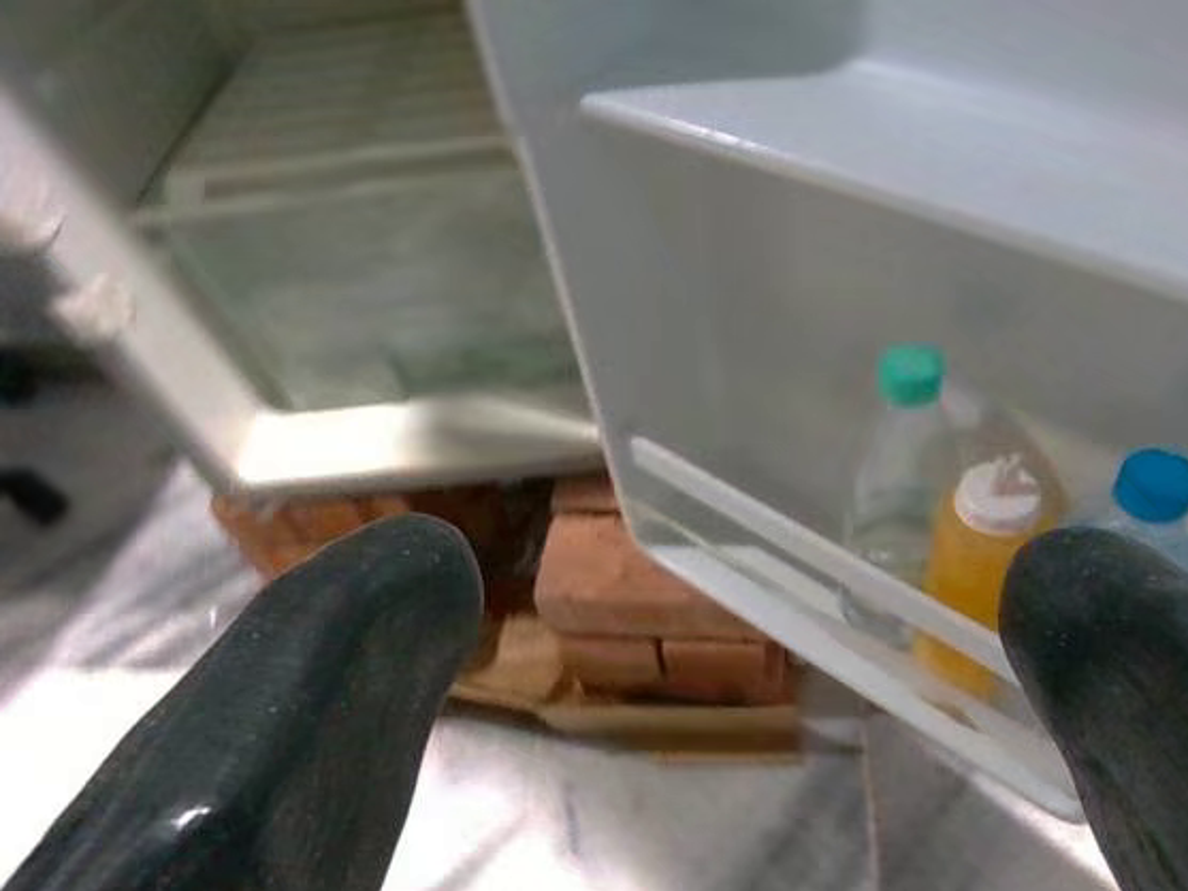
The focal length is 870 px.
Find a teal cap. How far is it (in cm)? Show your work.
Location: (907, 367)
Edges: (877, 376), (941, 376)
Span in pixels = 941 - 877 = 64 px
True span ≈ 2.8 cm
Depth = focal length · true span / span in pixels = 870 · 2.8 / 64 = 38.1 cm
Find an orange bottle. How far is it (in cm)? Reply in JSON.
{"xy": [988, 521], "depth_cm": 39.1}
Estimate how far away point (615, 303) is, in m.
0.469
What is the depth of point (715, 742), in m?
0.868
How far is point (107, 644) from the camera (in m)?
1.041
